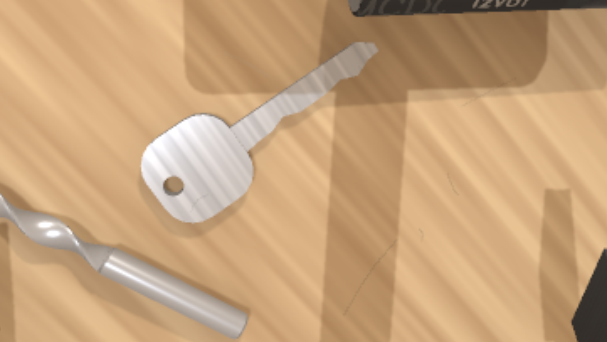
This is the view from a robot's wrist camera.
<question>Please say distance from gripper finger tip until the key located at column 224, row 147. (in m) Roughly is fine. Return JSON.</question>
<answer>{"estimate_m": 0.03}</answer>
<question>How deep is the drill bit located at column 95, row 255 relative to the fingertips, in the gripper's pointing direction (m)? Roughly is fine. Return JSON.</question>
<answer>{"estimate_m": 0.01}</answer>
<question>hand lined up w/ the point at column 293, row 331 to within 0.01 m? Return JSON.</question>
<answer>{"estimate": false}</answer>
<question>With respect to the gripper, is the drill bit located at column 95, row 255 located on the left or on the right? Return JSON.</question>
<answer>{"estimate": "left"}</answer>
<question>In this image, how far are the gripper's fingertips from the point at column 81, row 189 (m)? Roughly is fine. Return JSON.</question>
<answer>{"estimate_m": 0.05}</answer>
